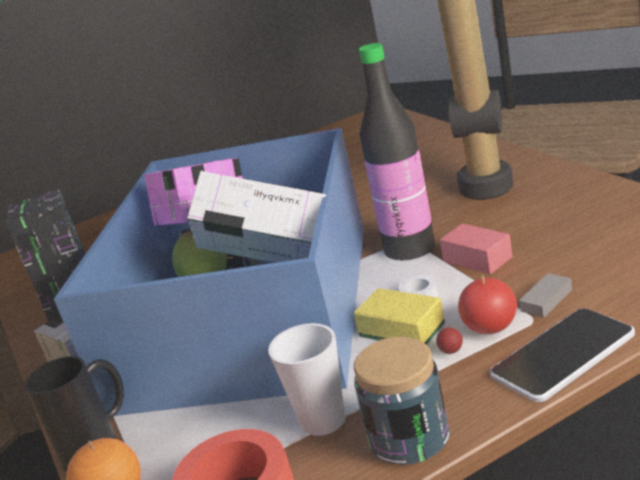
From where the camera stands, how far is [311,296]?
2.936 feet

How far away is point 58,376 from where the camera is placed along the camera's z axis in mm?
935

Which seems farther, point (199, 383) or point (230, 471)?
point (199, 383)

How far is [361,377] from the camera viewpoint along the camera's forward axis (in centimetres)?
79.3

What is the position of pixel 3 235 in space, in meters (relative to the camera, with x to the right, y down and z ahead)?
(-0.586, -0.008, 1.539)

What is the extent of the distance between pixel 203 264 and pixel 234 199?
0.161 m

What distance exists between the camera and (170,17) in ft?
5.115

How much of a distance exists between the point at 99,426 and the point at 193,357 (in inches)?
4.97

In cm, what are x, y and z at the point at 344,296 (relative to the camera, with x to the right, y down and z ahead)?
(3.0, 7.0, 102.6)

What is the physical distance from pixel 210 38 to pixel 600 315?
96.9cm

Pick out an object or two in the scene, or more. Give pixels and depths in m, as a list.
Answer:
- phone [561, 354]: 0.908 m
- block [545, 295]: 0.997 m

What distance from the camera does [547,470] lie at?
1.769 m

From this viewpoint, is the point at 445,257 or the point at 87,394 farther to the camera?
the point at 445,257

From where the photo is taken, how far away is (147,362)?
95.8 cm

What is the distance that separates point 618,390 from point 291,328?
4.273 ft

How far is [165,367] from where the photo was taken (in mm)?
959

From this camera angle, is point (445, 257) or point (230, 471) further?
point (445, 257)

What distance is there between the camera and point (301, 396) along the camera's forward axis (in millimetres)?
858
